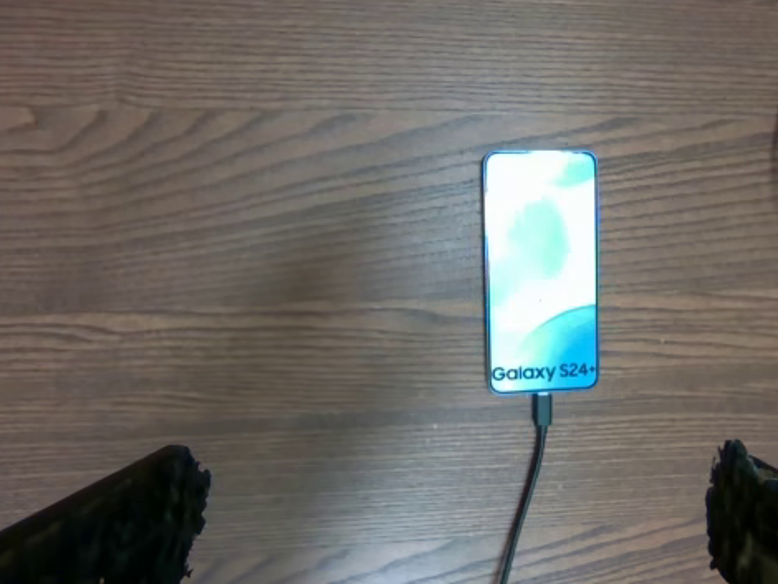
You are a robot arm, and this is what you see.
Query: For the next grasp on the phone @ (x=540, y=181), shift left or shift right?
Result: right
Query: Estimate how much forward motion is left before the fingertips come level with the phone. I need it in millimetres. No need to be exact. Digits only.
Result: 270
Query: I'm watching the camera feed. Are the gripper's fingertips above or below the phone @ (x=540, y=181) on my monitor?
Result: below
